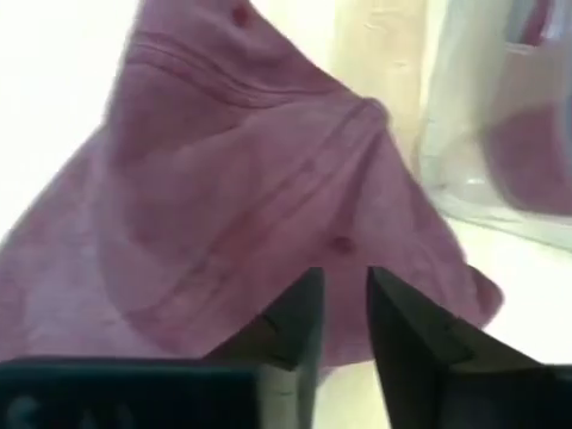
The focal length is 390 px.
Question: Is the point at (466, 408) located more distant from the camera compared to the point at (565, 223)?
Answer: no

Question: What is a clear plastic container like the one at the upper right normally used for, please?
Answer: Holding or storing things

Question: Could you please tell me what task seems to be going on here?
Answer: A gripper seems to be reaching for or handling a piece of maroon fabric.

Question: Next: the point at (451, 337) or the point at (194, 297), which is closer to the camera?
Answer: the point at (451, 337)

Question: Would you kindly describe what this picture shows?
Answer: A crumpled, purplish-maroon piece of fabric lies on a pale surface, with dark gripper fingers in front of it.

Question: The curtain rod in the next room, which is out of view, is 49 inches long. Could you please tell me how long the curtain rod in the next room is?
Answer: The curtain rod in the next room is 49 inches long.

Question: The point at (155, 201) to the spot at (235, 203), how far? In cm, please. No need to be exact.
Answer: 4 centimetres

